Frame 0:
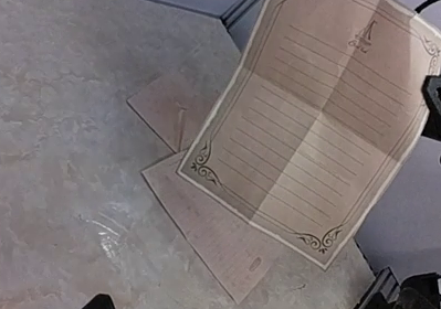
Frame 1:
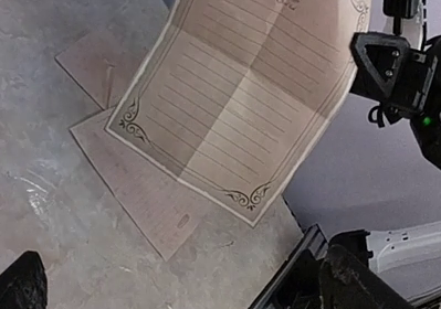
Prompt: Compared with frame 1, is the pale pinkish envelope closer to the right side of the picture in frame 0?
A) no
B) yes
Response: B) yes

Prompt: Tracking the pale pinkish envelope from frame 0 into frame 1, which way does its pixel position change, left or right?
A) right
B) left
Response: B) left

